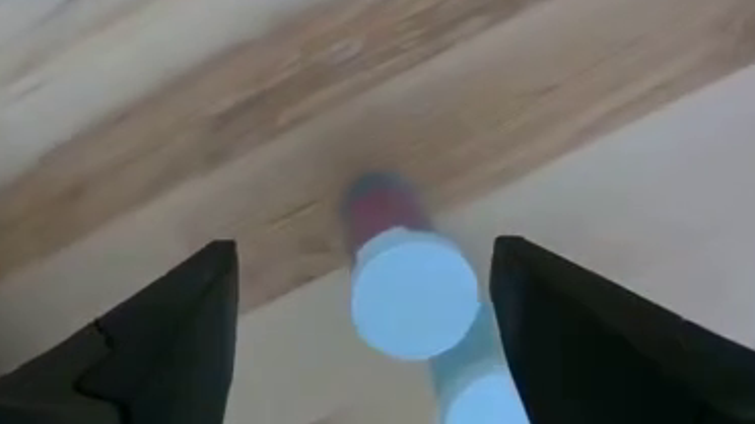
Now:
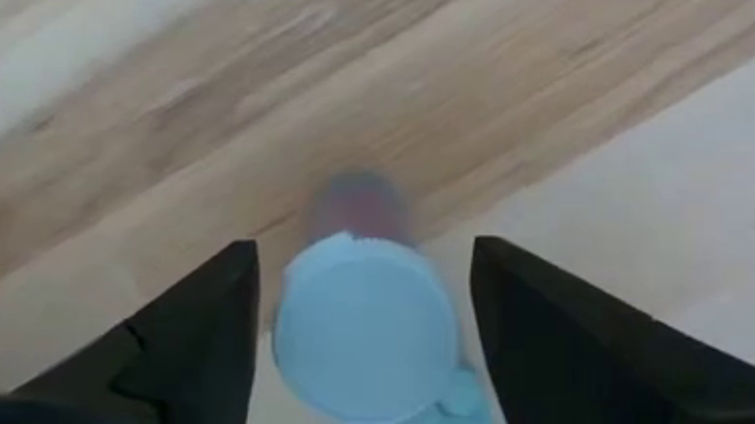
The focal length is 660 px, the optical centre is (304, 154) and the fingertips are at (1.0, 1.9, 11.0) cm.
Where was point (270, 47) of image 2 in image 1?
[310, 70]
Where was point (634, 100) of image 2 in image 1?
[584, 128]
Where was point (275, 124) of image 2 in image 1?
[310, 130]
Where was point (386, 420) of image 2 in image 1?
[422, 355]
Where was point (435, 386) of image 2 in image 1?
[460, 329]
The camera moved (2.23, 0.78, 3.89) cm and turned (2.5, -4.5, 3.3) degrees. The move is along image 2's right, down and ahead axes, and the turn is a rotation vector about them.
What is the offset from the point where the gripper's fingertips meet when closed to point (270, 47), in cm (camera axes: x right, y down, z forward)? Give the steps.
Match in image 1: (310, 70)
Lens distortion: small
With the camera's turn undone = (310, 70) rotated by (-2.5, 4.5, -3.3) degrees = (358, 97)
Shift in x = 358 - 270 = 88 px
Pixels from centre = 358 - 304 = 54 px
Depth = (focal length * move right - pixels from centre * move ahead) / shift = (660 * 2.23 - 54 * 3.89) / 88 = (1471.8 - 210.06) / 88 = 1261.74 / 88 = 14.3 cm
Right of the camera = (x - centre x) * depth / focal length = (270 - 304) * 14.3 / 660 = -0.7 cm
Down from the camera = (y - centre y) * depth / focal length = (47 - 154) * 14.3 / 660 = -2.3 cm
Offset = (right, down, depth) - fingertips = (-0.7, -2.3, 14.3) - (1.0, 1.9, 11.0) = (-1.7, -4.2, 3.3) cm
Would the fingertips close on that exact spot? no
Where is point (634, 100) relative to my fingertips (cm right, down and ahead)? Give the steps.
Match in image 1: (584, 128)
Lens distortion: small
With the camera's turn undone = (584, 128) rotated by (-2.5, 4.5, -3.3) degrees = (646, 138)
Shift in y = 138 - 100 = 38 px
Pixels from centre = 138 - 154 = -16 px
Depth = (focal length * move down - pixels from centre * move ahead) / shift = (660 * 0.78 - (-16) * 3.89) / 38 = (514.8 - (-62.24)) / 38 = 577.04 / 38 = 15.2 cm
Right of the camera = (x - centre x) * depth / focal length = (634 - 304) * 15.2 / 660 = 7.6 cm
Down from the camera = (y - centre y) * depth / focal length = (100 - 154) * 15.2 / 660 = -1.2 cm
Offset = (right, down, depth) - fingertips = (7.6, -1.2, 15.2) - (1.0, 1.9, 11.0) = (6.6, -3.1, 4.2) cm
Would the fingertips close on that exact spot? no
